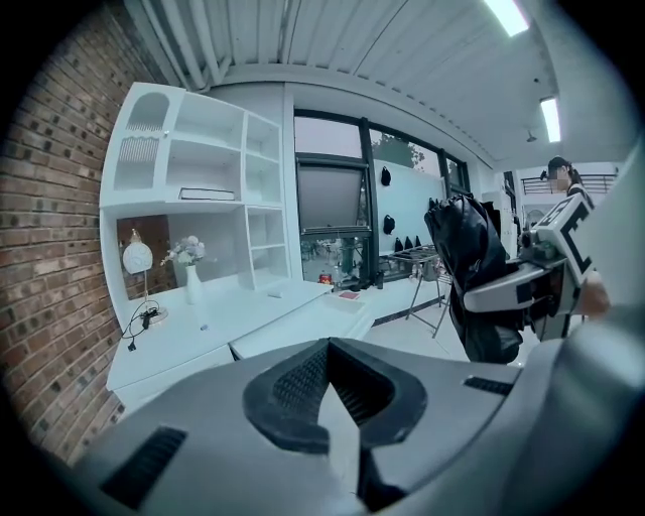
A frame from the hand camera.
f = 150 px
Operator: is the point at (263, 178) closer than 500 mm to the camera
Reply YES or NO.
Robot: NO
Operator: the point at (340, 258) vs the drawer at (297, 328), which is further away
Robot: the point at (340, 258)
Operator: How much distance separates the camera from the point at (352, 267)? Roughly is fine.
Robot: 1897 mm
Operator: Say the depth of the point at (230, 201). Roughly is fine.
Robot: 691 mm
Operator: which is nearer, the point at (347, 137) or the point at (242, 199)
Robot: the point at (242, 199)
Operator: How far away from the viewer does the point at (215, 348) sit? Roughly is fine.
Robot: 360 mm
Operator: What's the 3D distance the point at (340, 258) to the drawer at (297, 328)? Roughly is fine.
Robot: 1304 mm
